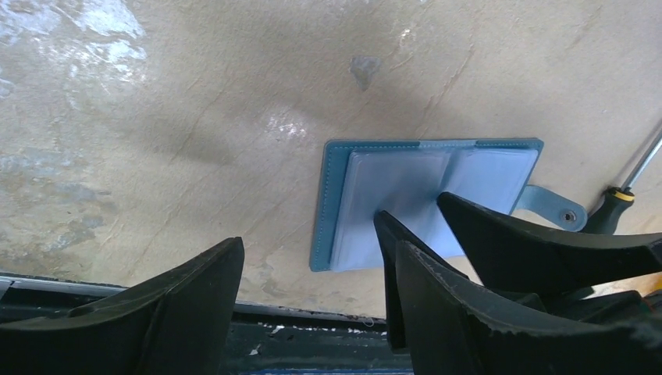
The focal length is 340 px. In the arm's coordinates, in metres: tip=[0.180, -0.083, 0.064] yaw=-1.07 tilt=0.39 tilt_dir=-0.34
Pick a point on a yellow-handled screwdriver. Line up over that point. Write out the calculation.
Yellow-handled screwdriver: pixel (619, 197)
Spot straight below the gripper: (292, 178)
Offset right in the image ≈ 0.278 m
Offset up in the image ≈ -0.057 m
Image right, in the arm's axes = (cos(yaw), sin(yaw)) = (cos(-1.07), sin(-1.07)) = (0.480, -0.877)
Image up, in the arm's axes = (-sin(yaw), cos(yaw)) = (0.877, 0.480)
Move = offset right × image right + offset up × image up = 0.278 × (0.480, -0.877) + (-0.057) × (0.877, 0.480) = (0.083, -0.271) m
Goal = tip + move = (0.180, -0.083) + (0.083, -0.271) = (0.263, -0.354) m
Distance to move = √(0.083² + (-0.271)²) = 0.283 m
Already lined up (within 0.02 m)? 0.283 ≥ 0.02, so no
